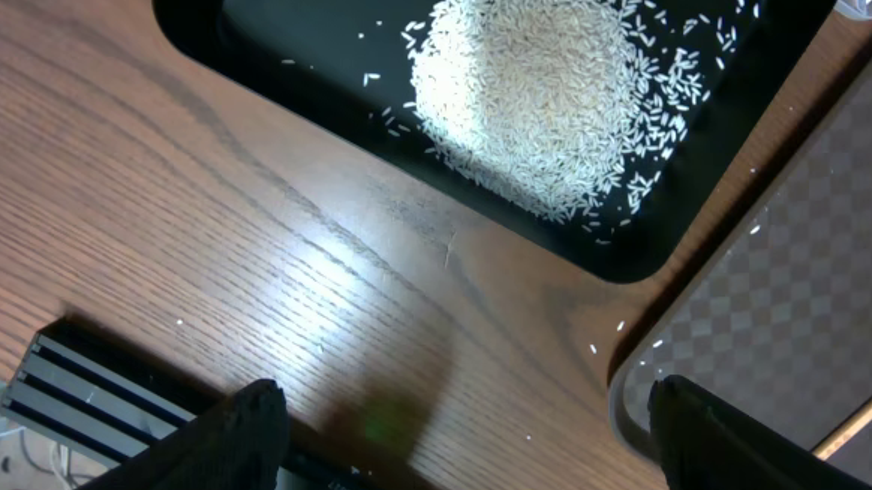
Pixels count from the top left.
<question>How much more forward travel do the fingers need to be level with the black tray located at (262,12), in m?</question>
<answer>0.202 metres</answer>
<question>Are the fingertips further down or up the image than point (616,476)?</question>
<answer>up</answer>
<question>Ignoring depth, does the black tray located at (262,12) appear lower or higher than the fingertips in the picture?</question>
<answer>higher</answer>
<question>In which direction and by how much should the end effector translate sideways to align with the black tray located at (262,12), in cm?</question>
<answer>left 10.3 centimetres</answer>
